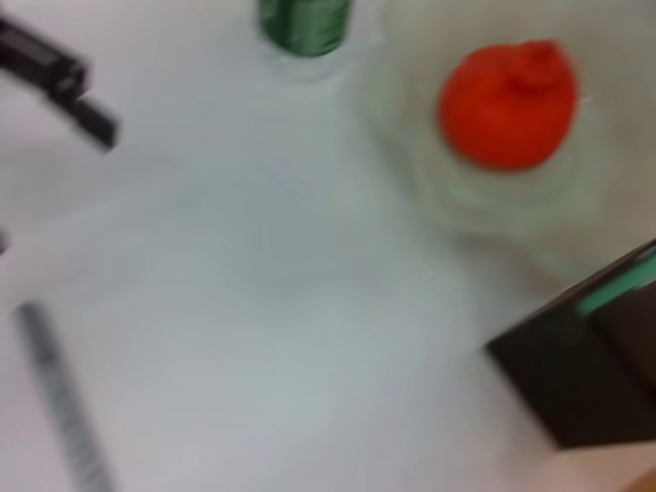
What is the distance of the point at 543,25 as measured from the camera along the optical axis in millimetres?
420

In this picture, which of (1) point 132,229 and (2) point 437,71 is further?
(2) point 437,71

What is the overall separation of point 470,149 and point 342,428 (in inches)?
7.17

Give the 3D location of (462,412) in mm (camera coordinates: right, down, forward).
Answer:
(72, 93, 350)

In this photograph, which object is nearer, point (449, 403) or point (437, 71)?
point (449, 403)

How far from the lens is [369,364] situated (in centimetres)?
35.2

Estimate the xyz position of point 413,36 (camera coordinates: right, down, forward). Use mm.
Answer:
(49, -132, 389)

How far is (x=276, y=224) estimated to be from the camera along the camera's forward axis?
1.224ft

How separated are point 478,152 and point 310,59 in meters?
0.13

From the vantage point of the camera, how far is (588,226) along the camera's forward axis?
39.1 centimetres

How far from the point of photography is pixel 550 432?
1.138 ft

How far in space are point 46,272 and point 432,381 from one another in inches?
8.81

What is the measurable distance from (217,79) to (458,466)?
10.85 inches

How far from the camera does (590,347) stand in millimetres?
281

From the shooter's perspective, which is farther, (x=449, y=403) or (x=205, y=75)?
(x=205, y=75)

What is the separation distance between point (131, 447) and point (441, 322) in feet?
0.60

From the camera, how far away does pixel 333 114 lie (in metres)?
0.40

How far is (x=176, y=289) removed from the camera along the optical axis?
0.35 metres

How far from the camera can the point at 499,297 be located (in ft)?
1.23

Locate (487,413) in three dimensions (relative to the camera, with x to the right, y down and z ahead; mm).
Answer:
(86, 94, 352)

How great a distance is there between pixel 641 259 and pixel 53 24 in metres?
0.37
